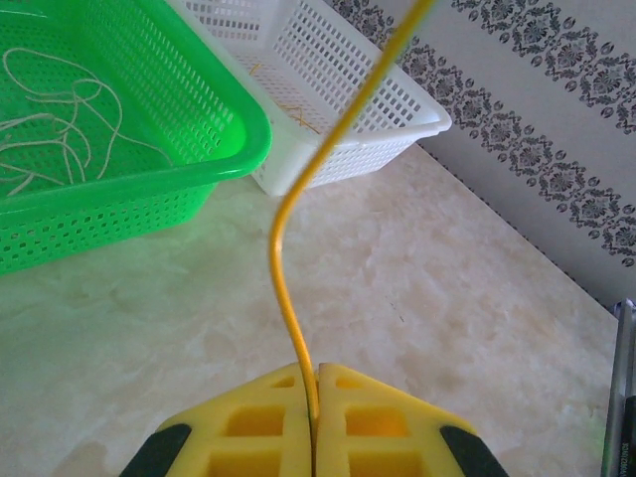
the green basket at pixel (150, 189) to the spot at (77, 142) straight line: 16.5 centimeters
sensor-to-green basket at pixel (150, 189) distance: 21.2 centimeters
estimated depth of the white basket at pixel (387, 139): 34.8 centimeters
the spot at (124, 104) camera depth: 37.4 centimeters
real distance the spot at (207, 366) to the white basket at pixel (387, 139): 23.8 centimeters
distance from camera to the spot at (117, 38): 38.2 centimeters
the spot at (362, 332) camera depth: 33.4 centimeters
